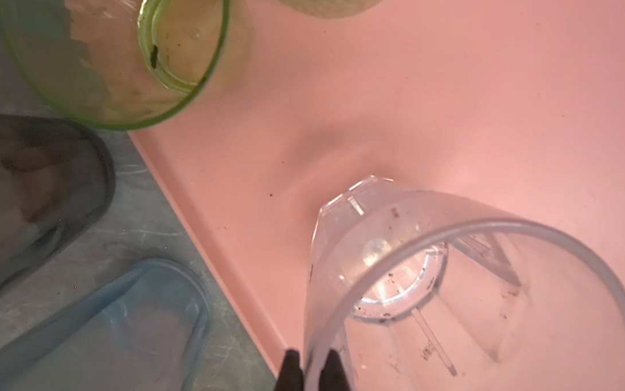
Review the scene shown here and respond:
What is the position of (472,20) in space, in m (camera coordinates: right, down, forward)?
(0.076, -0.079, 0.177)

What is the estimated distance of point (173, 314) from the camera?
0.605ft

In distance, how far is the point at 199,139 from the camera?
0.199 m

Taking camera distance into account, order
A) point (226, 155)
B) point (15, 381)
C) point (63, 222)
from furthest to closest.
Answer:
point (226, 155), point (63, 222), point (15, 381)

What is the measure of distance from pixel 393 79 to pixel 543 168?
0.086 m

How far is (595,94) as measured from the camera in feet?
0.595

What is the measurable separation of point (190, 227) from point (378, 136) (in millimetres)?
105

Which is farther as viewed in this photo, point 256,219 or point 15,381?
point 256,219

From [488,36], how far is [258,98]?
0.380 ft

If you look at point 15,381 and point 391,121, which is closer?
point 15,381

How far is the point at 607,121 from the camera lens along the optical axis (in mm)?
184

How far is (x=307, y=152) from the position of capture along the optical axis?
19.7 centimetres

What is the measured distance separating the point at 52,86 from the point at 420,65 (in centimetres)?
15.2

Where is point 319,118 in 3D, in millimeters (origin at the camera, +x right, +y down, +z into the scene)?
(4, -37, 193)

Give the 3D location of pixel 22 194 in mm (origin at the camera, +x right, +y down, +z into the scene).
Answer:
(-111, -1, 149)

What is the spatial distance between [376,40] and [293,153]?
0.220 feet

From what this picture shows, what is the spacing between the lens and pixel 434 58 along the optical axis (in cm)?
18.2

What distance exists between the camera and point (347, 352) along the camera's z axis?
0.161 m

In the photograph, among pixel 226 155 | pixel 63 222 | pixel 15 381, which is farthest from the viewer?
pixel 226 155

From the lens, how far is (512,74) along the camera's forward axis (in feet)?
0.596

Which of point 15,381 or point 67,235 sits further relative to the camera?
point 67,235

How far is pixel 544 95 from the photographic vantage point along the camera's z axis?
0.183 m

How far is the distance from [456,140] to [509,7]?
0.209 feet
